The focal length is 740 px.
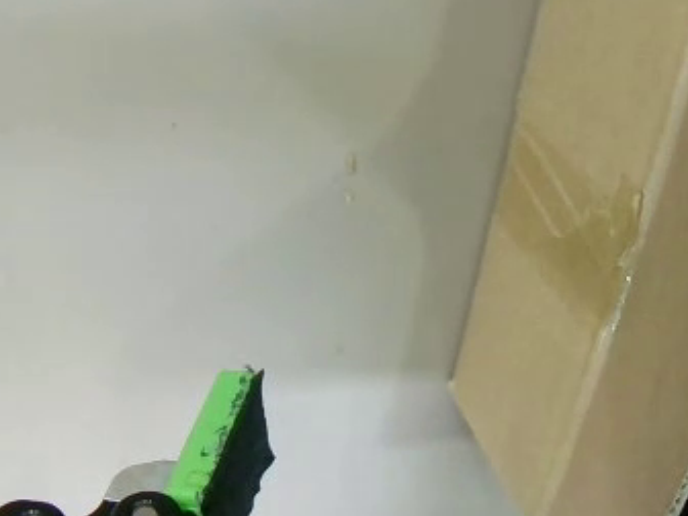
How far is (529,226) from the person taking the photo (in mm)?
281

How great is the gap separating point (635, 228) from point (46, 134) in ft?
0.692

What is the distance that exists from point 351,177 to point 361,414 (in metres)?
0.126

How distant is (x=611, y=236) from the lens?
0.220m

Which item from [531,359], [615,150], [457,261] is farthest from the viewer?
[457,261]

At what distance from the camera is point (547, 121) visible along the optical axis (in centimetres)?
26.8

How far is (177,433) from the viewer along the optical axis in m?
0.342

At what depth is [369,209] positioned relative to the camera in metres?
0.311

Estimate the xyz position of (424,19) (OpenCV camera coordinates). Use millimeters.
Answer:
(31, -92, 277)

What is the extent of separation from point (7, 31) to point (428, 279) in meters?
0.206

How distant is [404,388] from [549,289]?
119 mm

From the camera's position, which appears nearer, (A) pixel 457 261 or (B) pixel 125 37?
(B) pixel 125 37

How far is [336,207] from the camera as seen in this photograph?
1.005 feet

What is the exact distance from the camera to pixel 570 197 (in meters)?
0.249

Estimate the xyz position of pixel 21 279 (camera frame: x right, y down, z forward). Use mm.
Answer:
(-134, 10, 289)

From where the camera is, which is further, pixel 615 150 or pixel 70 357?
pixel 70 357

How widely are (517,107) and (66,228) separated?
0.191 m

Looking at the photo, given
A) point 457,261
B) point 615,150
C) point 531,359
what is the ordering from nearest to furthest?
point 615,150
point 531,359
point 457,261

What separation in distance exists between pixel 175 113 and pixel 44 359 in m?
0.126

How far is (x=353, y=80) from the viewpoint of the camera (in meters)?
0.282

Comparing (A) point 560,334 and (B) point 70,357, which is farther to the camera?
(B) point 70,357

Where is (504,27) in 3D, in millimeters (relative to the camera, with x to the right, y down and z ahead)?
(64, -93, 285)

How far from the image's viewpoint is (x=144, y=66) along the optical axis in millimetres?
262
